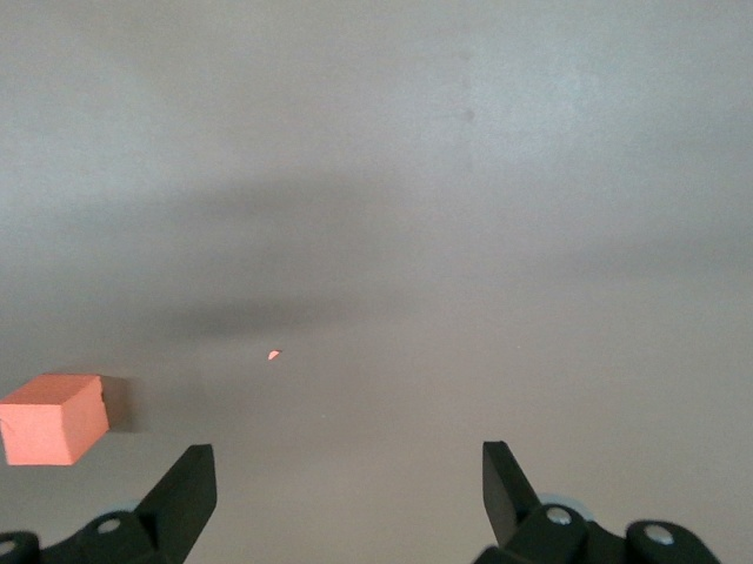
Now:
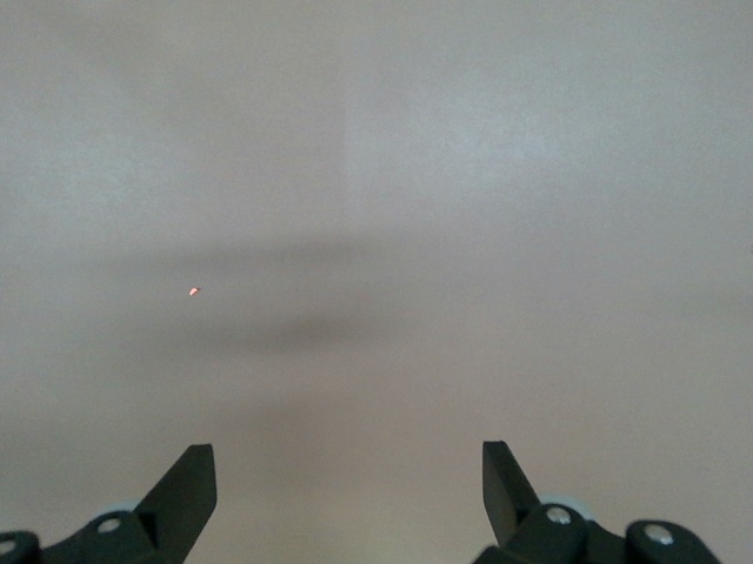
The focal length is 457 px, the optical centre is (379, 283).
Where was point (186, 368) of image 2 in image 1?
[267, 446]
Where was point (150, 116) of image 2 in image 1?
[203, 133]
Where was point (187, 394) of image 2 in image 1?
[269, 475]
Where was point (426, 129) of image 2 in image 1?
[580, 134]
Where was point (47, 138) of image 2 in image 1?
[62, 169]
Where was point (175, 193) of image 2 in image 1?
[244, 233]
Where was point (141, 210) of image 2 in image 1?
[198, 258]
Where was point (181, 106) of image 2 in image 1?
[247, 117]
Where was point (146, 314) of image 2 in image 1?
[212, 386]
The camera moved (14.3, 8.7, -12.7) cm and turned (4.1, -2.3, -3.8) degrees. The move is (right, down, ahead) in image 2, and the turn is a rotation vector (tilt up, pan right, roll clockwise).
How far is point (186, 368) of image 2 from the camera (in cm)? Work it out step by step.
Match in image 1: (267, 446)
Lens distortion: small
Corrected for the turn = (267, 446) rotated by (-4.1, 2.3, 3.8) degrees = (272, 475)
Shift in y = 475 - 368 = 107 px
Pixels from centre = 475 - 283 = 192 px
Depth = (focal length · move down - pixels from centre · move ahead) / shift = (457 · 8.7 - 192 · (-12.7)) / 107 = (3975.9 - (-2438.4)) / 107 = 6414.3 / 107 = 59.9 cm
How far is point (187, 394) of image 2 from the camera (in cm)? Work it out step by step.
Match in image 1: (269, 475)
Lens distortion: small
Corrected for the turn = (269, 475) rotated by (-4.1, 2.3, 3.8) degrees = (271, 505)
Shift in y = 505 - 394 = 111 px
Pixels from centre = 505 - 283 = 222 px
Depth = (focal length · move down - pixels from centre · move ahead) / shift = (457 · 8.7 - 222 · (-12.7)) / 111 = (3975.9 - (-2819.4)) / 111 = 6795.3 / 111 = 61.2 cm
